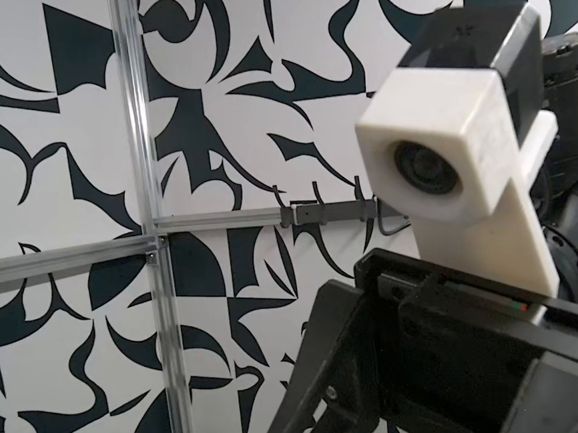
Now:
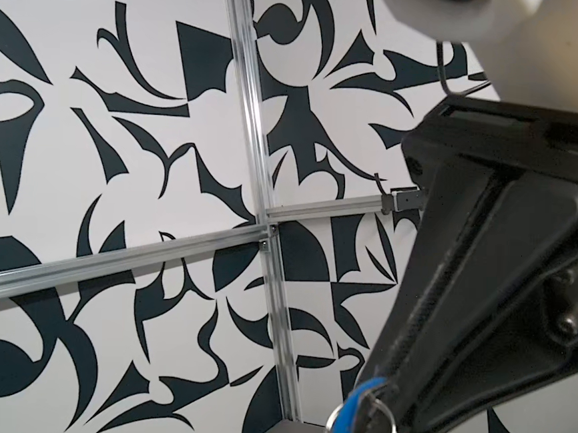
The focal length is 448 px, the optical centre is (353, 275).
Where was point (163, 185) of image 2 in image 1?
[25, 189]
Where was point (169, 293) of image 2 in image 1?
[32, 314]
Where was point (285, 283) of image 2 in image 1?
[176, 299]
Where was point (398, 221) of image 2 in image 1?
[298, 235]
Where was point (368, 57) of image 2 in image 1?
[265, 65]
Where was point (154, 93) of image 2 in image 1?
[13, 83]
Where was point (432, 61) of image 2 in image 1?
[331, 76]
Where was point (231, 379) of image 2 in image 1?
[112, 408]
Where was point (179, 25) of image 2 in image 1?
[47, 9]
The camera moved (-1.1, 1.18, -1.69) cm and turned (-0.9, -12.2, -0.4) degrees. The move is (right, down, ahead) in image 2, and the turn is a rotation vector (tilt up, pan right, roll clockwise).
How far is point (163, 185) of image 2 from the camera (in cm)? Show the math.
Same point in image 1: (25, 189)
Lens distortion: small
Corrected for the turn = (25, 189) rotated by (0.9, 12.2, 0.4) degrees = (153, 190)
Shift in x = 153 - 163 = -10 px
Pixels from centre = 153 - 353 = -200 px
Depth = (focal length * move right - pixels from centre * move ahead) / shift = (448 * (-1.1) - (-200) * (-1.69)) / (-10) = (-492.8 - 338) / (-10) = -830.8 / (-10) = 83.1 cm
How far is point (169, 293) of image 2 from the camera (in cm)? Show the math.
Same point in image 1: (32, 314)
Lens distortion: small
Corrected for the turn = (32, 314) rotated by (0.9, 12.2, 0.4) degrees = (159, 301)
Shift in x = 159 - 169 = -10 px
Pixels from centre = 159 - 353 = -194 px
Depth = (focal length * move right - pixels from centre * move ahead) / shift = (448 * (-1.1) - (-194) * (-1.69)) / (-10) = (-492.8 - 327.86) / (-10) = -820.66 / (-10) = 82.1 cm
